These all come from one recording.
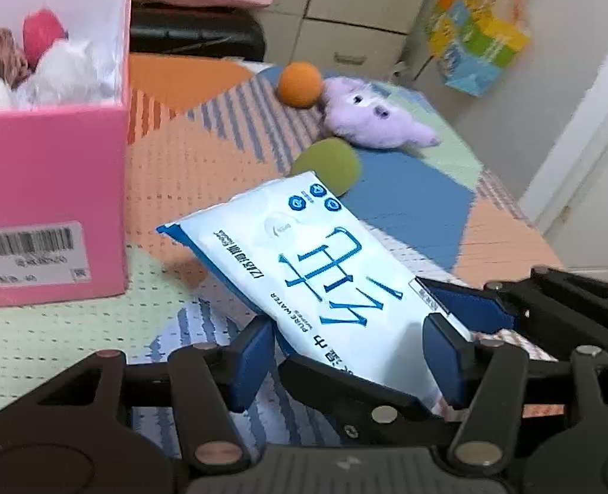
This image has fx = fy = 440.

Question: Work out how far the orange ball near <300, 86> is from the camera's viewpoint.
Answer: From the viewpoint of this photo, the orange ball near <300, 86> is 377 millimeters away.

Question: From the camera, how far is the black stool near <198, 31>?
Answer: Relative to the camera, the black stool near <198, 31> sits at a depth of 811 millimeters.

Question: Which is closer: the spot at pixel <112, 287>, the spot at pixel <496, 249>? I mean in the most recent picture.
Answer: From the camera's viewpoint, the closer of the spot at pixel <112, 287> and the spot at pixel <496, 249> is the spot at pixel <112, 287>.

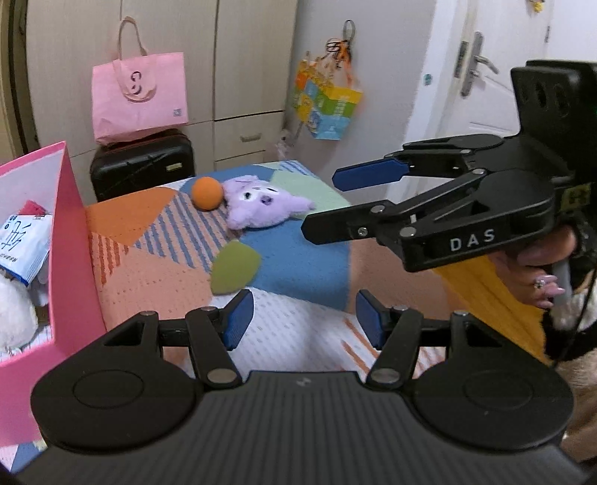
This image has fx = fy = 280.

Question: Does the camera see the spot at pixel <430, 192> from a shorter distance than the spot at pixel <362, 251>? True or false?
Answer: True.

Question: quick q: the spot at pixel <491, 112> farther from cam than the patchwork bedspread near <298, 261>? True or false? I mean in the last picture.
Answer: True.

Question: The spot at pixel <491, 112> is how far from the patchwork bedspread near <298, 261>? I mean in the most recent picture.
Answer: The straight-line distance between the patchwork bedspread near <298, 261> and the spot at pixel <491, 112> is 994 millimeters.

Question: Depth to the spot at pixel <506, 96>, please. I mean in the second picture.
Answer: Along the camera's viewing axis, the spot at pixel <506, 96> is 781 millimeters out.

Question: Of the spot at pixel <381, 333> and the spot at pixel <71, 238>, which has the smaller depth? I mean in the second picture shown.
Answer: Of the spot at pixel <71, 238> and the spot at pixel <381, 333>, the one nearer the lens is the spot at pixel <381, 333>.

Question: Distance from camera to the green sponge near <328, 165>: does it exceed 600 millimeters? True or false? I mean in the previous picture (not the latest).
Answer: False.

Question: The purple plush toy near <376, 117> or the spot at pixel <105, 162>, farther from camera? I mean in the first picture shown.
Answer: Of the purple plush toy near <376, 117> and the spot at pixel <105, 162>, the camera is farther from the purple plush toy near <376, 117>.

